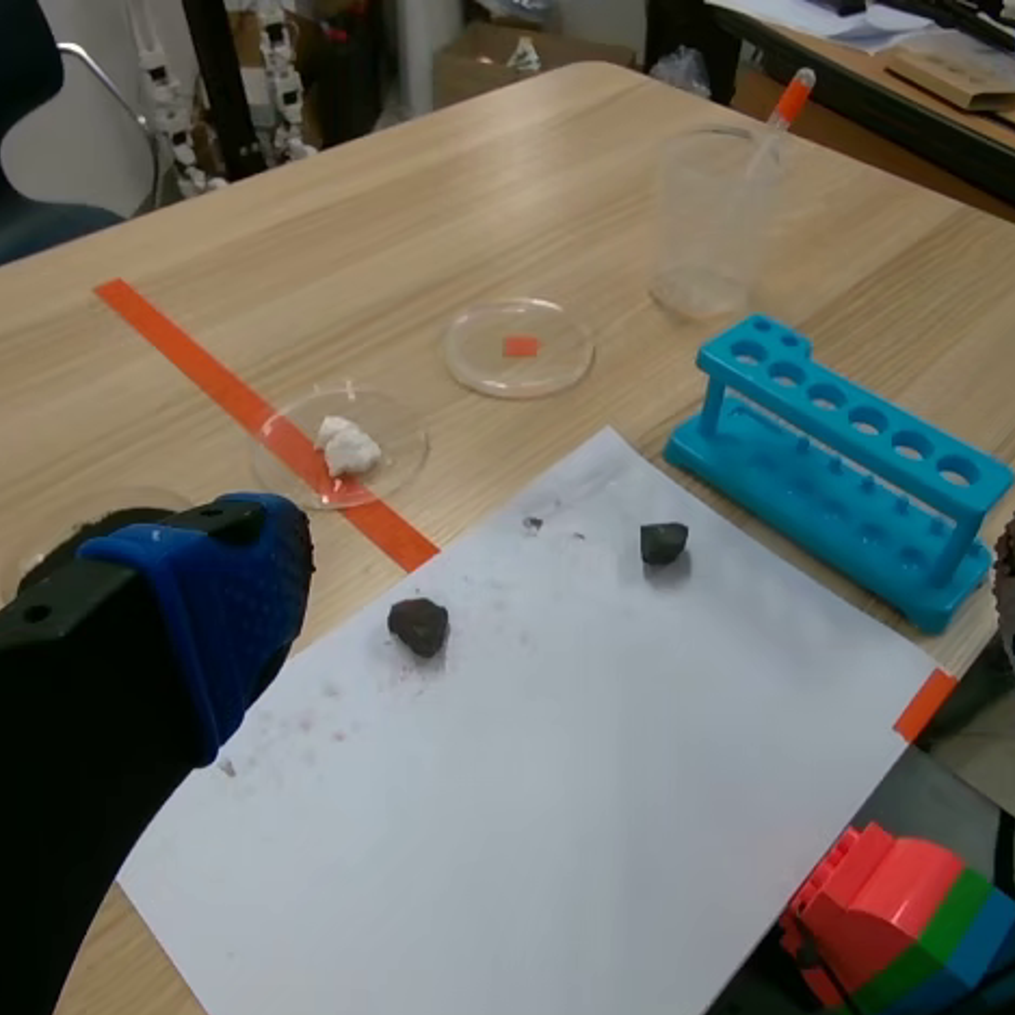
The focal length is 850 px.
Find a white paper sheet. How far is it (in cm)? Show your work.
Position in the image: (594, 758)
Endpoints: (313, 645), (737, 968)
Apparent size = sqrt((737 - 313)^2 + (968 - 645)^2) = 533 px
Actual size ≈ 21.1 cm
Distance from the camera = focal length * actual size / apparent size = 850 * 21.1 / 533 = 33.6 cm
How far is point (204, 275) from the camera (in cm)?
55.7
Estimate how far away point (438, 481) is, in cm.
44.1
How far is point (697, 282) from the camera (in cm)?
53.4
